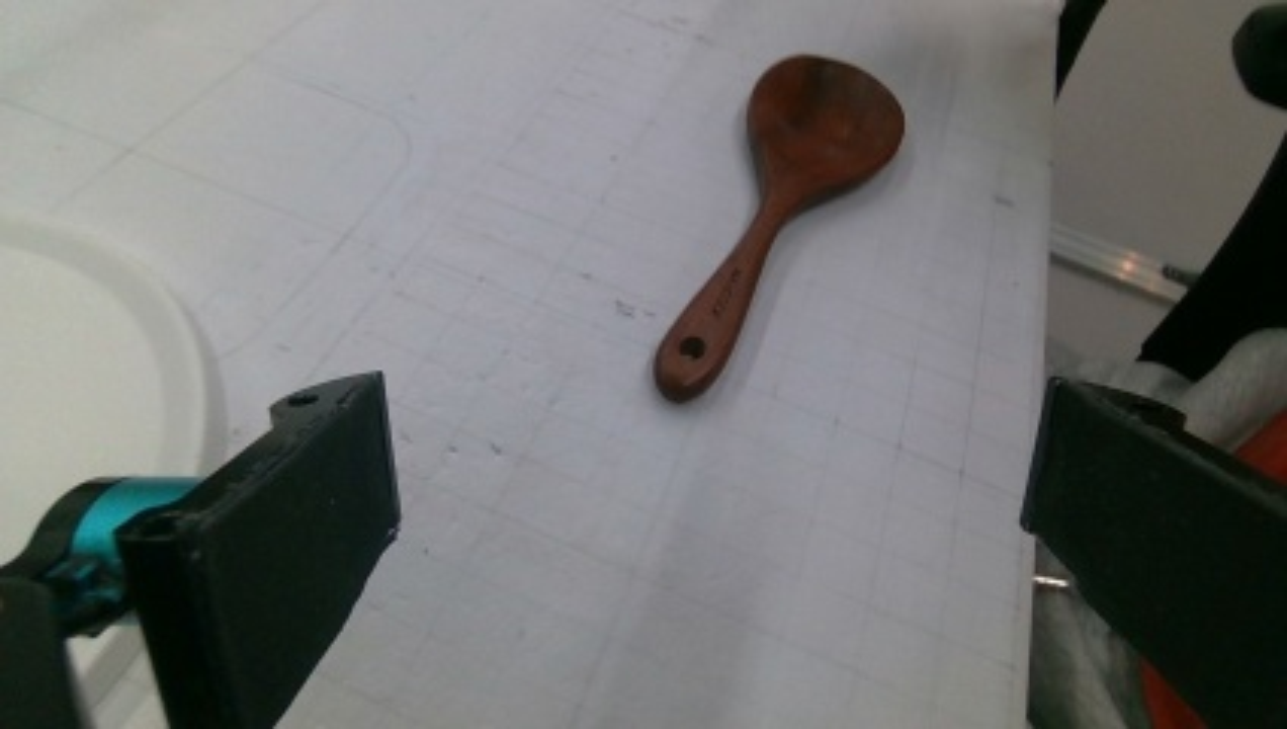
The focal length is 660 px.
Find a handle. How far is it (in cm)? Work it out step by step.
Position in the image: (693, 350)
Edges: (702, 288), (744, 318)
Apparent span = √((744 - 702)² + (318 - 288)²) = 52 px
Real span ≈ 1.9 cm
Distance from the camera = focal length × real span / apparent span = 660 × 1.9 / 52 = 24.1 cm
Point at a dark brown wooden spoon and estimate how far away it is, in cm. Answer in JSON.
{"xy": [824, 113], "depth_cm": 31.0}
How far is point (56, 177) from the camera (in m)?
0.253
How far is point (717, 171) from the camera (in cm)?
30.1
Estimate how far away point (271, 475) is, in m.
0.065
